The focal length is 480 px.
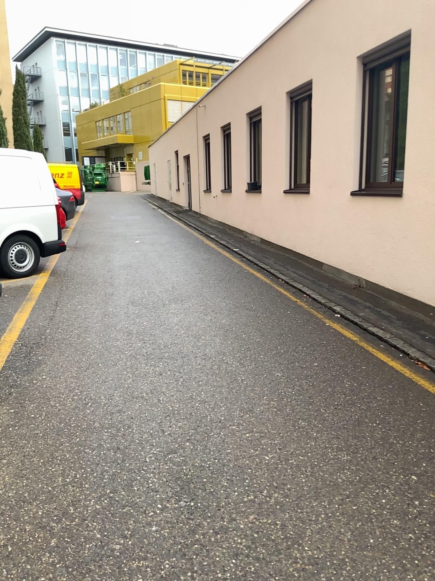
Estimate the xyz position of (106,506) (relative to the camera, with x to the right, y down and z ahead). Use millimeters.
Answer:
(-519, 1046, 2271)

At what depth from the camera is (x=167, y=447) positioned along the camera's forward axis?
2766 mm

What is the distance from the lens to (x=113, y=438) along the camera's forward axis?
112 inches

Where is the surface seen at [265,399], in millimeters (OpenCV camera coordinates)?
(340, 806, 3367)

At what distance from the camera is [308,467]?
2.58 metres

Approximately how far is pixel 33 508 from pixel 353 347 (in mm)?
3050

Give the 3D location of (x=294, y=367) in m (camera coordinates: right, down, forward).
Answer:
(0.64, 0.68, 3.92)

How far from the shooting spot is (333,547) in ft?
6.71

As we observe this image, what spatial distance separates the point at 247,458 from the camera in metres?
2.66

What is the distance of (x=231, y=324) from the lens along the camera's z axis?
4.96m

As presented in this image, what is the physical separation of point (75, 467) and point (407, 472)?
1770 millimetres

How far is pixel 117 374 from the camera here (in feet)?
12.3

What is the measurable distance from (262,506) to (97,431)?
115 centimetres

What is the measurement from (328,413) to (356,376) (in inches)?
27.3

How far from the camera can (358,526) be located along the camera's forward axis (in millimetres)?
2160

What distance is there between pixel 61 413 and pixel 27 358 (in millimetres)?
1085

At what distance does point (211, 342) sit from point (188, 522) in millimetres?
2347

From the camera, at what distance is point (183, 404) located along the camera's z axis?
3287 millimetres
